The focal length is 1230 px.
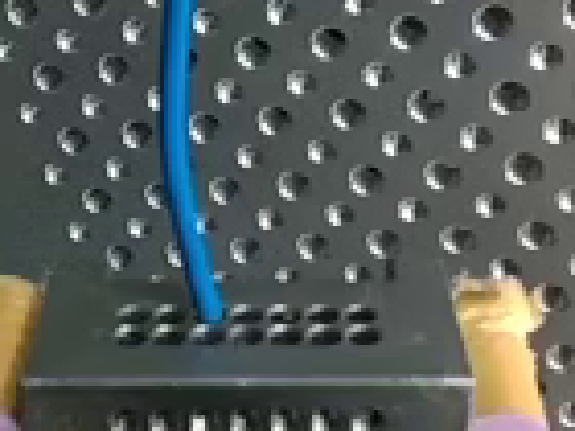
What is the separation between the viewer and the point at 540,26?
28.3 centimetres

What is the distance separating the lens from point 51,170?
1.147ft

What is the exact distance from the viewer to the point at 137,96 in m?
0.324

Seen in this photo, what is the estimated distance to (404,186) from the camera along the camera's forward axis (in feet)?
1.045

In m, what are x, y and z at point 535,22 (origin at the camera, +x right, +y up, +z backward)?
(0.057, 0.044, -0.283)

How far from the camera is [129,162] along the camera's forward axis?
33.8cm

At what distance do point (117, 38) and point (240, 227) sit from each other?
6.3 centimetres

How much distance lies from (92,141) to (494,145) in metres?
0.109

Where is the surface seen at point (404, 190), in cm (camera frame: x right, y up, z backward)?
(3.0, 0.6, -31.9)

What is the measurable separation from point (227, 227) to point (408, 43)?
0.078 meters

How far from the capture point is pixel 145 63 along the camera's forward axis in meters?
0.317

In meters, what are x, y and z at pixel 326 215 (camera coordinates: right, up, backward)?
(0.010, 0.000, -0.331)

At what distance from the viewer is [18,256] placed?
37.1 cm

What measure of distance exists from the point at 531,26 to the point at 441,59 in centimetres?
2.3

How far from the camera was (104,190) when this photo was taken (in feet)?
1.135

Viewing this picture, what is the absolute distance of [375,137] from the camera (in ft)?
1.024
